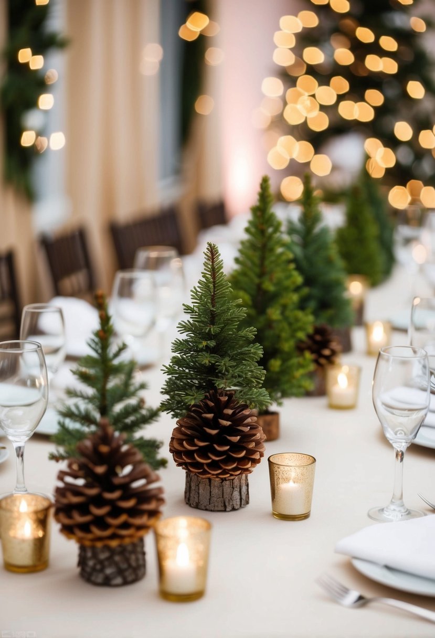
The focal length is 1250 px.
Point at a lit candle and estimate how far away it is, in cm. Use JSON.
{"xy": [180, 573], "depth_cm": 106.3}
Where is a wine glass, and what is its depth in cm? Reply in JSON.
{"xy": [400, 413], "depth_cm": 121.4}
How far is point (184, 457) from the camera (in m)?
1.230
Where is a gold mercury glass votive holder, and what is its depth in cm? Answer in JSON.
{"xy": [182, 557], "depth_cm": 105.6}
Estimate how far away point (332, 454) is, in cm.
143.7
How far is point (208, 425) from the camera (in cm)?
122.5
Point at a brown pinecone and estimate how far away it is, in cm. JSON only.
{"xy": [106, 491], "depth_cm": 106.1}
